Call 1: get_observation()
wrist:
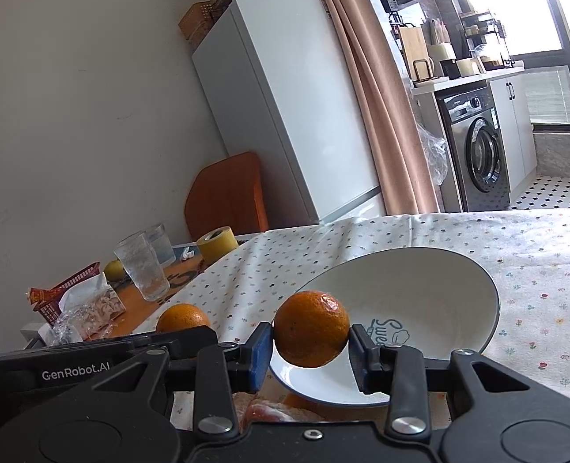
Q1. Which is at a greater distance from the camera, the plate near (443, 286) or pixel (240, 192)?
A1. pixel (240, 192)

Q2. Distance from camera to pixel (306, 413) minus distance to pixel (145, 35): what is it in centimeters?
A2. -104.9

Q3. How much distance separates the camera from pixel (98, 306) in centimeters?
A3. 57.1

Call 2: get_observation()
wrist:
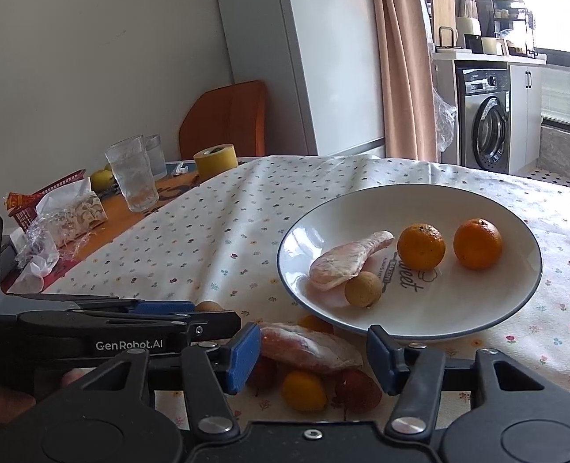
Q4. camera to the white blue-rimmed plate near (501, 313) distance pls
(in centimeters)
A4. 15.8

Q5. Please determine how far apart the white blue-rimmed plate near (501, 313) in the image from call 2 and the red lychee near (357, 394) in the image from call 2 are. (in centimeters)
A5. 9.7

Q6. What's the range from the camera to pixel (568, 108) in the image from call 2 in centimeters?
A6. 172.8

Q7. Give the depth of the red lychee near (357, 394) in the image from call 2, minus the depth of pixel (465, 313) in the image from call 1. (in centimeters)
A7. -8.7

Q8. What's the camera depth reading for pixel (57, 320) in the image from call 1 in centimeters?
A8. 48.9

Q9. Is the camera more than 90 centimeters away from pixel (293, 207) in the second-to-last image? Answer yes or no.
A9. yes

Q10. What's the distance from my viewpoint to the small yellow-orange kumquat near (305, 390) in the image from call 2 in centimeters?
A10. 16.6

